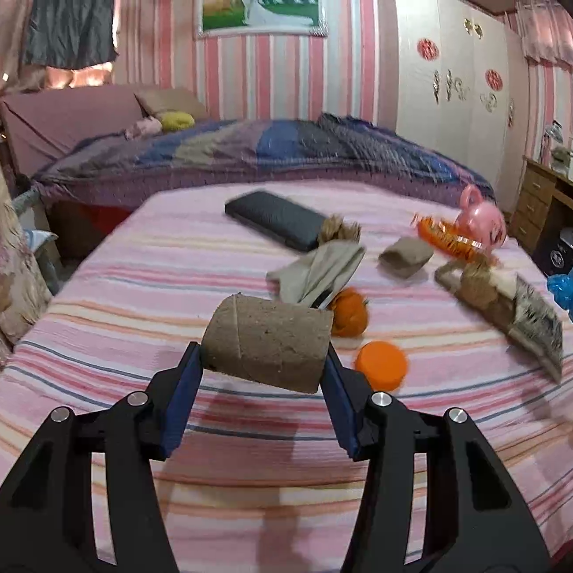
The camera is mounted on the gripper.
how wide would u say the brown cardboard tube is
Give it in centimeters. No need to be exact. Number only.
5
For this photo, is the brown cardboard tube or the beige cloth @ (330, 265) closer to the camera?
brown cardboard tube
